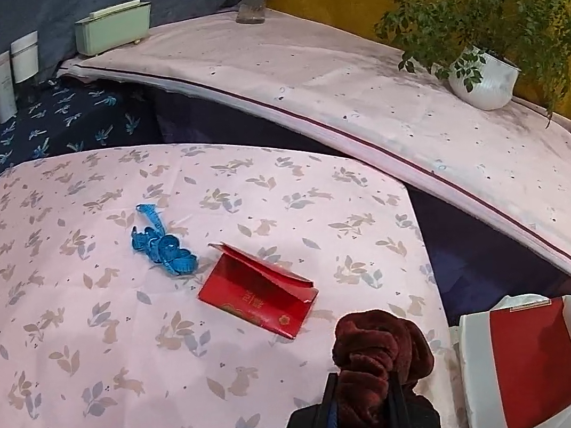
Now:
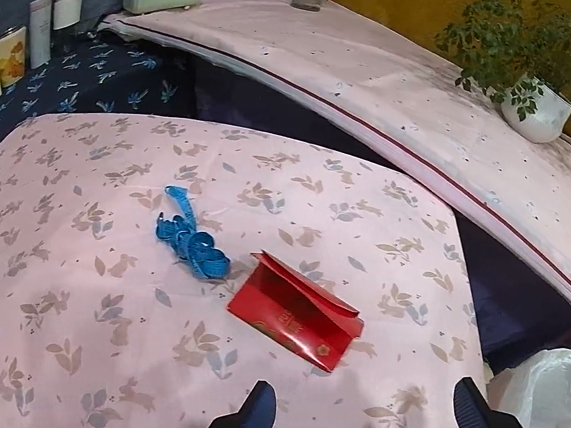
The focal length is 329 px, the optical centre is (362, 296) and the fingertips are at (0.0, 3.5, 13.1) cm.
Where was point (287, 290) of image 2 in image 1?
[247, 272]
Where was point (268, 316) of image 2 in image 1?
[234, 298]
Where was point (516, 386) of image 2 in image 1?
[477, 332]
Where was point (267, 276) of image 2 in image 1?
[230, 265]
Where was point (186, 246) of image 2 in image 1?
[157, 250]
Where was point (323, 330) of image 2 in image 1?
[283, 303]
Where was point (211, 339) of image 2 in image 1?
[186, 325]
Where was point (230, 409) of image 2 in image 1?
[208, 382]
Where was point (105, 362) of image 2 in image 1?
[99, 359]
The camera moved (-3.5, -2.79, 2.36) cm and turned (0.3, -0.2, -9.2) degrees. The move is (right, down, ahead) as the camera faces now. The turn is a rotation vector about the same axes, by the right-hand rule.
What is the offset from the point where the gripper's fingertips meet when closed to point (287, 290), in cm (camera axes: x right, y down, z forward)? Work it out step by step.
In image 1: (247, 272)
Lens distortion: too large to triangulate
Depth by eye ≈ 23.7 cm
Right of the camera = (x − centre x) × depth ÷ focal length = (287 − 362) × 23.7 ÷ 329 = -5.4 cm
Down from the camera = (y − centre y) × depth ÷ focal length = (290 − 296) × 23.7 ÷ 329 = -0.4 cm
Offset = (right, down, depth) − fingertips = (-5.4, -0.4, 23.7) − (0.0, 3.5, 13.1) = (-5.4, -3.9, 10.6) cm
Would closing now pinch that exact spot? no
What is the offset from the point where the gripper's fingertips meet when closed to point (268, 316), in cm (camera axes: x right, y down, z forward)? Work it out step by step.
In image 1: (234, 298)
Lens distortion: small
With the camera's turn undone = (234, 298) rotated by (-0.3, 0.2, 9.2) degrees = (237, 279)
Parallax in y = 279 − 316 = -37 px
Pixels from centre = 279 − 296 = -17 px
Depth = (focal length × move down − pixels from centre × move ahead) ÷ parallax = (329 × (-2.79) − (-17) × 2.36) ÷ (-37) = (-917.91 − (-40.12)) ÷ (-37) = -877.79 ÷ (-37) = 23.7 cm
Right of the camera ≈ -7.0 cm
Down from the camera ≈ 1.5 cm
Offset = (right, down, depth) − fingertips = (-7.0, 1.5, 23.7) − (0.0, 3.5, 13.1) = (-7.0, -2.0, 10.6) cm
Would closing now pinch that exact spot? no
